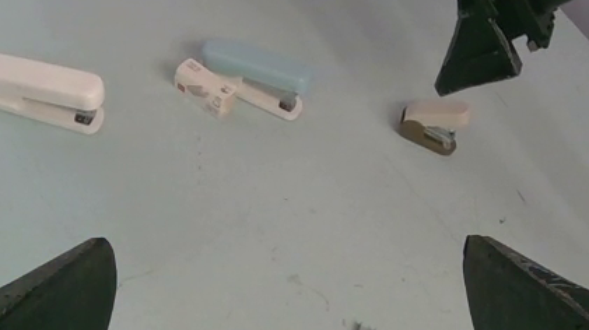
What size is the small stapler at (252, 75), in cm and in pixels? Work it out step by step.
Real size: about 9.8 cm
Edge pixels: (203, 58), (303, 94)
Size in pixels = sqrt((303 - 203)^2 + (94 - 58)^2) = 106 px
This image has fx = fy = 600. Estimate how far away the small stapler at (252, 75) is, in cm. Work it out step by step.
Depth = focal length * real size / size in pixels = 600 * 9.8 / 106 = 55.5 cm
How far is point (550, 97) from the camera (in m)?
0.75
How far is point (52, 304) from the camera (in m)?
0.11
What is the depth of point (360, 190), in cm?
56.1
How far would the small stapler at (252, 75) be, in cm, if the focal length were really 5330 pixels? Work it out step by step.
Depth = focal length * real size / size in pixels = 5330 * 9.8 / 106 = 492.8 cm
